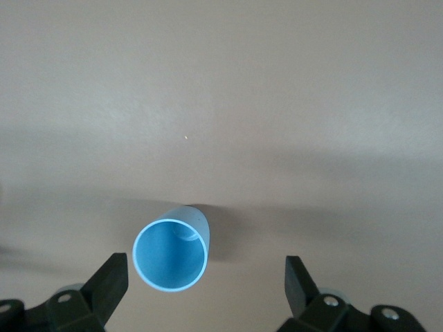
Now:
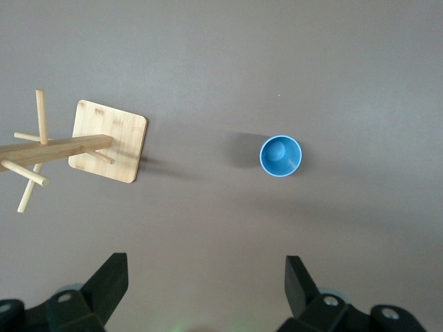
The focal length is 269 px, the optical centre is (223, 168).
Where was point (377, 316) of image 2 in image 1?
on the gripper
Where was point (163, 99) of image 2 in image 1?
[7, 156]
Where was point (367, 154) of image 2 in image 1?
[338, 221]
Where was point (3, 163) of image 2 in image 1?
out of view
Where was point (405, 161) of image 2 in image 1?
[400, 227]
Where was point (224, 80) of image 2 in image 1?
[98, 120]
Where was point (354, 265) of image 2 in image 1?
out of view
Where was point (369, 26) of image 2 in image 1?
[318, 19]
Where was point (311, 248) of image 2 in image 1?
out of view
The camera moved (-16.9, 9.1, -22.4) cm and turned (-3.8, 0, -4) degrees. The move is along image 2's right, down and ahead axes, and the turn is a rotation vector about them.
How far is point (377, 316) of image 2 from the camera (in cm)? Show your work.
Same point in image 1: it moves with the camera, so can't triangulate
Depth by eye: about 9.7 cm
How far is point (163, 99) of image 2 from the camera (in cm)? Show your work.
Same point in image 1: (7, 156)
Lens distortion: small
Without the rotation = (7, 156) rotated by (3.8, 0, 4) degrees = (7, 123)
Shift in x = 7 - 163 = -156 px
Pixels from centre = 7 - 223 = -216 px
Depth = (focal length * move right - pixels from centre * move ahead) / shift = (269 * (-16.9) - (-216) * (-22.4)) / (-156) = (-4546.1 - 4838.4) / (-156) = -9384.5 / (-156) = 60.2 cm
